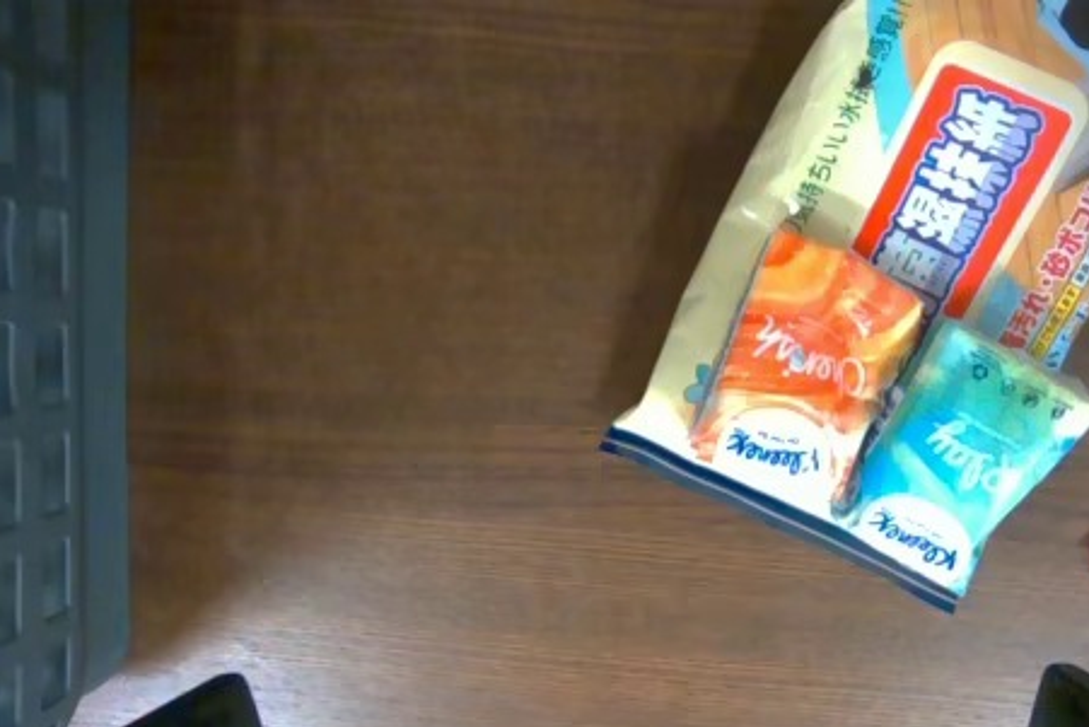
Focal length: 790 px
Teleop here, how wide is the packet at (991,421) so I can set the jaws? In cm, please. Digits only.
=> 5
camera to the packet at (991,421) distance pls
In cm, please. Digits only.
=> 23
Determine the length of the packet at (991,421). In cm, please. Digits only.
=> 7
